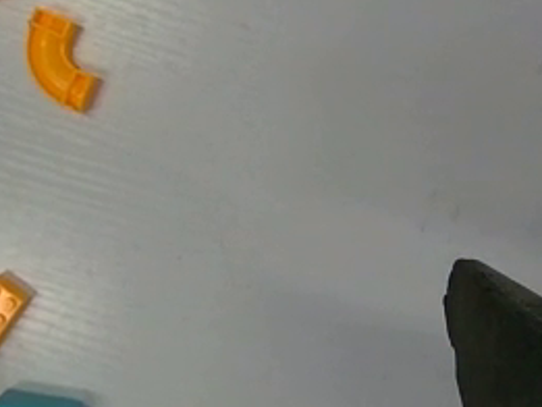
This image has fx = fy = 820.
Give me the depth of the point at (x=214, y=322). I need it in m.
About 0.327 m.
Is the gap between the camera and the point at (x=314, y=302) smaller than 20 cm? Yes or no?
no
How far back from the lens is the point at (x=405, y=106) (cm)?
Estimated at 31.7 cm.
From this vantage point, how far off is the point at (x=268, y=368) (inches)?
I'd say 12.9 in.
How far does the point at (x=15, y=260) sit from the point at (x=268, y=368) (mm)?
That's roughly 111 mm.
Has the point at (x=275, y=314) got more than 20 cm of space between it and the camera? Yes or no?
yes
